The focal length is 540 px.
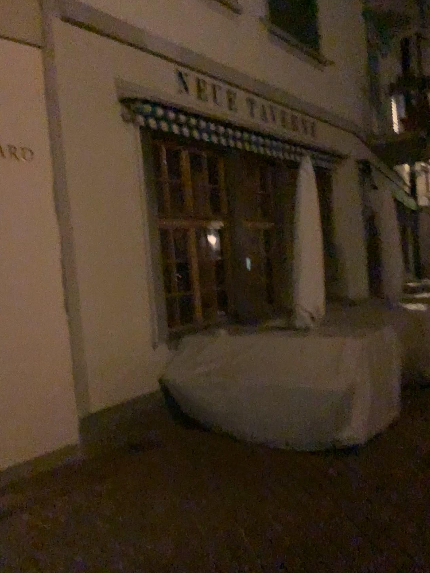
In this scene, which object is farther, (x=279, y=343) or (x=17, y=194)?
(x=279, y=343)

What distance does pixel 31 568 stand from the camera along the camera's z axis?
2.75 meters

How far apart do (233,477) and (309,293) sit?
1.68m

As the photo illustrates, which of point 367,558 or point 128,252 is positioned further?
point 128,252

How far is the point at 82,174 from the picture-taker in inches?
176

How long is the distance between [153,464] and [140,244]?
6.40ft

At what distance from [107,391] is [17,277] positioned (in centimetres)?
126

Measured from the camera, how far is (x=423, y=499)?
11.5ft

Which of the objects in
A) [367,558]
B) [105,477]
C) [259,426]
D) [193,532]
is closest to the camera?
[367,558]

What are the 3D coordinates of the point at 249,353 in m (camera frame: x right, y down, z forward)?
(0.30, 0.58, 4.71)

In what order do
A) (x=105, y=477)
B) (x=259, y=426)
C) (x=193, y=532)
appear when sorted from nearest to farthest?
(x=193, y=532) < (x=105, y=477) < (x=259, y=426)

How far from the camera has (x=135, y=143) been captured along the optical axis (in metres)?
5.00

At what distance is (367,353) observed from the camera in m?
4.31

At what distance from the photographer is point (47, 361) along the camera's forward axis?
414 centimetres

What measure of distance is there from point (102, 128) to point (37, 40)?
84 cm

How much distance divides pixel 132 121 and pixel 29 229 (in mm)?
1557

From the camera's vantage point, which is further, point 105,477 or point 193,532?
point 105,477

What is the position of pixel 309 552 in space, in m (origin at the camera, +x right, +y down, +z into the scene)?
(0.50, 1.41, 2.85)

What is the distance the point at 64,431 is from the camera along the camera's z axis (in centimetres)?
425

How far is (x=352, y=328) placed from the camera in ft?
15.8

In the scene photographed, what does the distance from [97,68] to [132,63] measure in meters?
0.45

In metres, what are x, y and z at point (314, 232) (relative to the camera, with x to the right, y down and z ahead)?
(0.87, -0.47, 4.72)

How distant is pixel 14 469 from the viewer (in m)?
3.88
